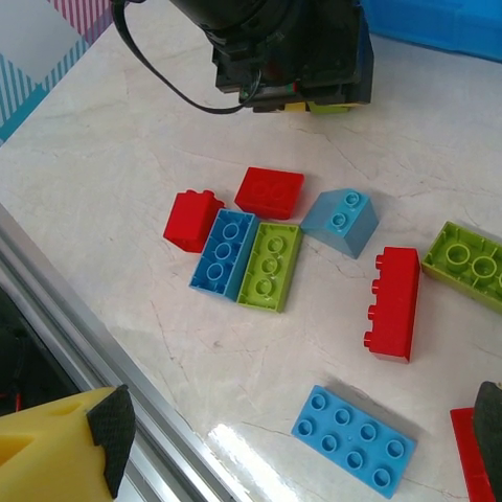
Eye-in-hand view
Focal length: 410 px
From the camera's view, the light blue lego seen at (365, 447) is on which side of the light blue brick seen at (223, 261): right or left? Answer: Right.
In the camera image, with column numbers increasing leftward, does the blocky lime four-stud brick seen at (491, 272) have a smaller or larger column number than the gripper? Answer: Smaller.
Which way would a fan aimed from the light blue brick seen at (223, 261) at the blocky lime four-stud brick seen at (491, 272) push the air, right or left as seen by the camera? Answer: Right.
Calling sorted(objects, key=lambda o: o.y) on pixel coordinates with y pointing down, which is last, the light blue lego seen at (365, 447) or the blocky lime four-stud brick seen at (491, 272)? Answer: The light blue lego.
